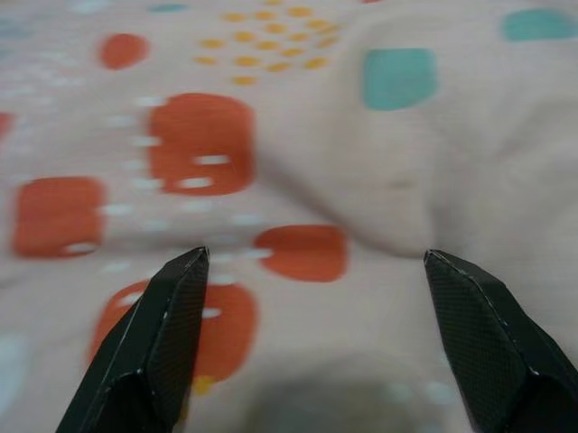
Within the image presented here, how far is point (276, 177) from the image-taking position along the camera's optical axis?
0.351ft

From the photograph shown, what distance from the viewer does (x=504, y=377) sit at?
7.2 cm

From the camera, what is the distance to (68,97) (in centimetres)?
12.4

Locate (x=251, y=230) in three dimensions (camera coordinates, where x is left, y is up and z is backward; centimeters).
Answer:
(1.1, -0.5, -10.7)

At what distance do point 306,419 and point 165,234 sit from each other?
0.200 feet

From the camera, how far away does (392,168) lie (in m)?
0.106

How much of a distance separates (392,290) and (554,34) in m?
0.103

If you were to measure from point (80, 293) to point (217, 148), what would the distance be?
0.056 m

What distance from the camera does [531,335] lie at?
71mm

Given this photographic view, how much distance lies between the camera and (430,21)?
0.414ft

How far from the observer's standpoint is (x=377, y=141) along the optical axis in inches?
4.27

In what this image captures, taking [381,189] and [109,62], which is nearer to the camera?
[381,189]

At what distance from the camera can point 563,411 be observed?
0.065 meters

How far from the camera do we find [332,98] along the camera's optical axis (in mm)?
113

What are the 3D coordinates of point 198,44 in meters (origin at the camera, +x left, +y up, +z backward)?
(0.032, 0.060, -0.131)

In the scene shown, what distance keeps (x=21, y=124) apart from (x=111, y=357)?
9.3 centimetres

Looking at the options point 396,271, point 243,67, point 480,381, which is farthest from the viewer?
point 243,67

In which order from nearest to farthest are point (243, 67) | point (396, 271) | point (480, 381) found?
1. point (480, 381)
2. point (396, 271)
3. point (243, 67)

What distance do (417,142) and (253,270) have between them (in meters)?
0.060

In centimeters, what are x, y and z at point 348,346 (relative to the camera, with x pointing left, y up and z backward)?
(-1.5, -3.3, -9.2)

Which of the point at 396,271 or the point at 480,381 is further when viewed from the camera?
the point at 396,271

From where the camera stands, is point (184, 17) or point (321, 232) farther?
point (184, 17)
